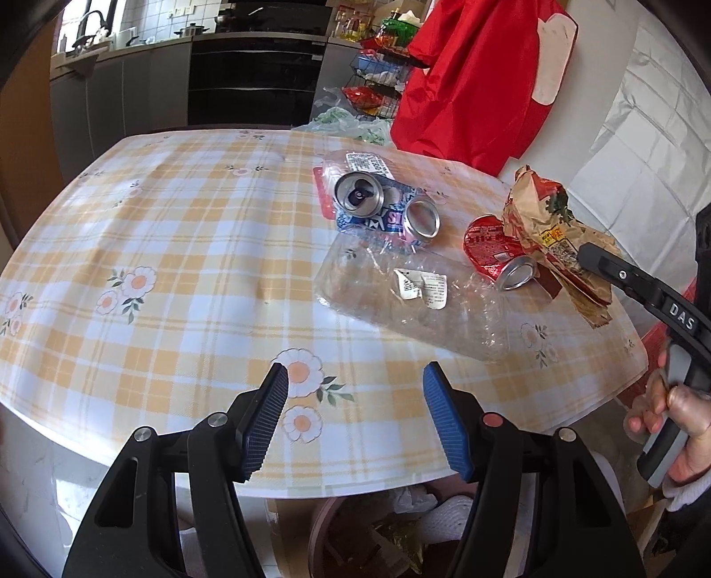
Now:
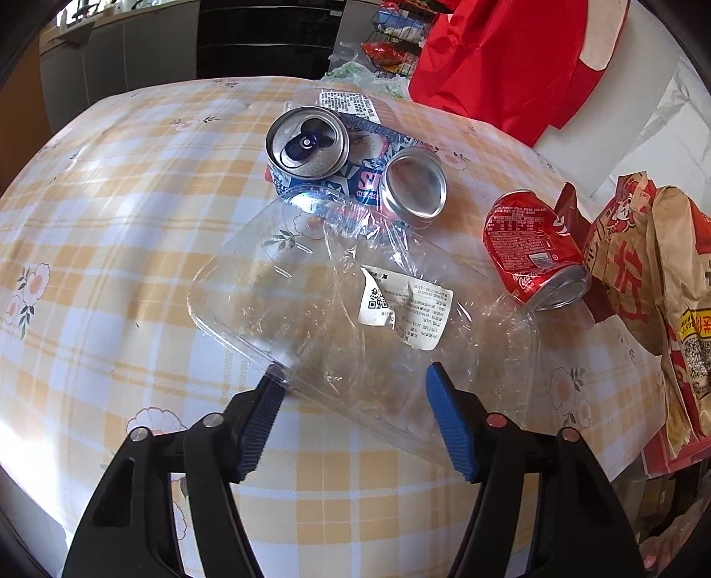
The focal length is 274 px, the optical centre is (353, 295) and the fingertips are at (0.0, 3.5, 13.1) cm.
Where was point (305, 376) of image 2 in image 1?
[381, 324]
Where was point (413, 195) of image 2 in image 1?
[421, 224]
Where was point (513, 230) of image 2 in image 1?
[482, 241]
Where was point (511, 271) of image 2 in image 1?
[482, 265]
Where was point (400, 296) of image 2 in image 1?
[419, 282]
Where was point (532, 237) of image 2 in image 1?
[495, 244]
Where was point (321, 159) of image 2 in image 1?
[367, 205]
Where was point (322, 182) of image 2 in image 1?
[367, 219]
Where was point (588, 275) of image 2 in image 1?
[532, 261]
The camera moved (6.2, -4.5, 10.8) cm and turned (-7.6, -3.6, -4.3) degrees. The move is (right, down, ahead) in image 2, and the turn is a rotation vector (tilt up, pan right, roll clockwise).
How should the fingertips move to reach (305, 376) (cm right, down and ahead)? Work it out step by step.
Match in image 1: (381, 324)
Lens distortion: small
With the camera's turn undone = (381, 324) rotated by (7.6, 3.6, 4.3) degrees = (397, 290)
Disparity in x = 397 − 305 = 92 px
Pixels from centre = 397 − 353 = 44 px
Depth = (focal length × move right − pixels from centre × move ahead) / disparity = (274 × 6.2 − 44 × 10.8) / 92 = (1698.8 − 475.2) / 92 = 1223.6 / 92 = 13.3 cm
Right of the camera ≈ -2.5 cm
Down from the camera ≈ 4.1 cm
From the fingertips = (right, down, depth) − fingertips = (-2.5, 4.1, 13.3) − (0.0, 3.5, 13.1) = (-2.5, 0.6, 0.2) cm
Would closing now pinch that exact spot? maybe
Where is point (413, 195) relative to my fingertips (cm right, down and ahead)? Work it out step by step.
Match in image 1: (421, 224)
Lens distortion: small
With the camera's turn undone = (421, 224) rotated by (7.6, 3.6, 4.3) degrees = (450, 188)
Disparity in x = 450 − 413 = 37 px
Pixels from centre = 450 − 353 = 97 px
Depth = (focal length × move right − pixels from centre × move ahead) / disparity = (274 × 6.2 − 97 × 10.8) / 37 = (1698.8 − 1047.6) / 37 = 651.2 / 37 = 17.6 cm
Right of the camera ≈ 4.1 cm
Down from the camera ≈ -6.9 cm
From the fingertips = (right, down, depth) − fingertips = (4.1, -6.9, 17.6) − (0.0, 3.5, 13.1) = (4.1, -10.4, 4.5) cm
Would closing now pinch that exact spot? no
